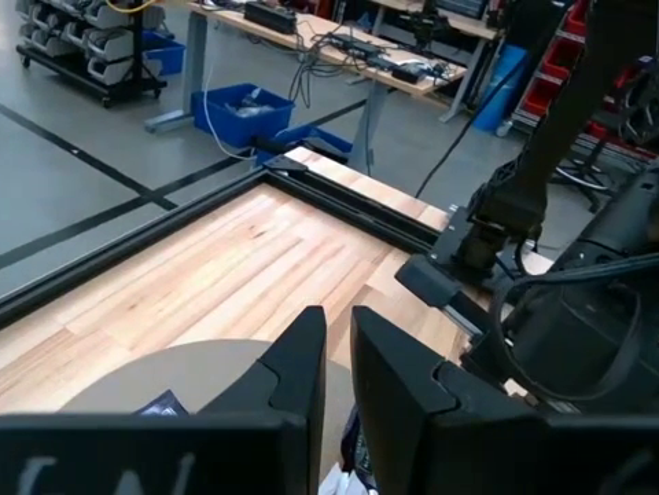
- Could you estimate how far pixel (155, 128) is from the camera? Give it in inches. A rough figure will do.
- 103 inches
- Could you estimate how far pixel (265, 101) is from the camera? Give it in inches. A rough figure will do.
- 119 inches
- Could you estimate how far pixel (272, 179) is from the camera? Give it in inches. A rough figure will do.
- 30 inches
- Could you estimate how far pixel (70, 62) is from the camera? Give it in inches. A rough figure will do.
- 110 inches
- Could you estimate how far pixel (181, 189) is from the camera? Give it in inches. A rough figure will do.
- 87 inches
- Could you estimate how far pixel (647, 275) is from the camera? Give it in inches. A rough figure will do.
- 9 inches
